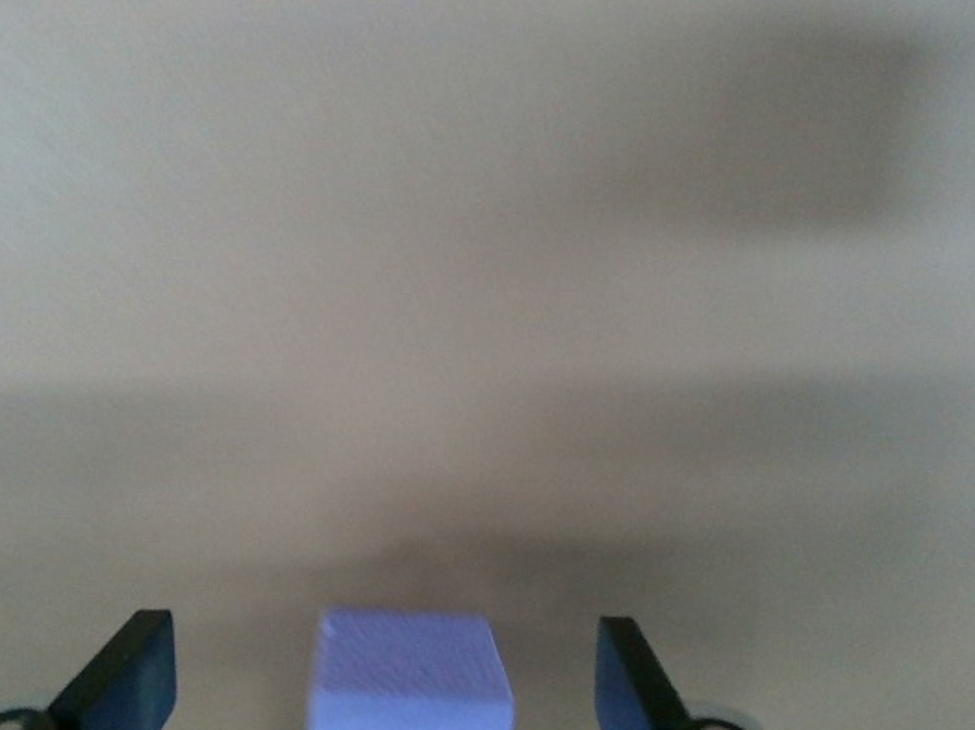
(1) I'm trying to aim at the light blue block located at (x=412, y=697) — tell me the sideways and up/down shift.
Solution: right 0.5cm, down 3.0cm
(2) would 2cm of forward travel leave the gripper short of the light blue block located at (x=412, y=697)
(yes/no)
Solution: yes
